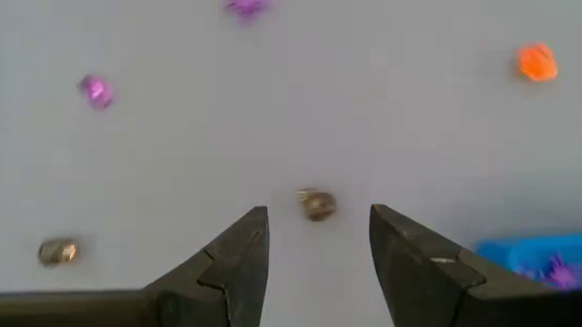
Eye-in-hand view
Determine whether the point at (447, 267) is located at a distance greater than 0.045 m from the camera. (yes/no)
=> Yes
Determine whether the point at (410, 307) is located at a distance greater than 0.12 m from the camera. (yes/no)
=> No
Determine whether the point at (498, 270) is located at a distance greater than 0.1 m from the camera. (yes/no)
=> No
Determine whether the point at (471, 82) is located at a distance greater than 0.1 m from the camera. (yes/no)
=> Yes
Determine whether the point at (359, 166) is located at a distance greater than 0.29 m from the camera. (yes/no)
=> No
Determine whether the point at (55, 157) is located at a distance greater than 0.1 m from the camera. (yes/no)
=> Yes
